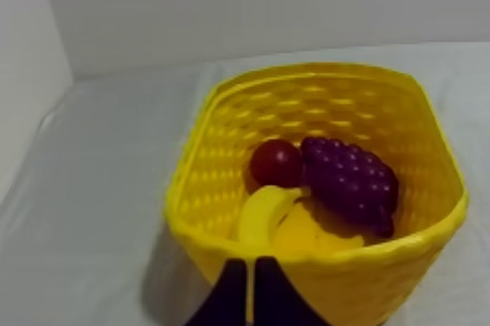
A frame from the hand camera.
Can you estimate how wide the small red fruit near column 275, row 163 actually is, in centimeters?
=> 4.9 centimeters
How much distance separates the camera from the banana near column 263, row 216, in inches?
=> 13.5 inches
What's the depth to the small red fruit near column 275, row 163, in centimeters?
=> 39.0 centimeters
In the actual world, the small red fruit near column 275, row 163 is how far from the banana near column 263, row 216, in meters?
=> 0.065 meters
